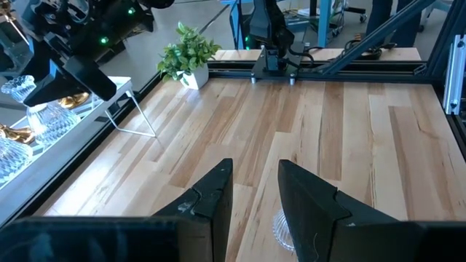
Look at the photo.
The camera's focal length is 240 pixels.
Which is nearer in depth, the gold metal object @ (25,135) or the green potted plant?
gold metal object
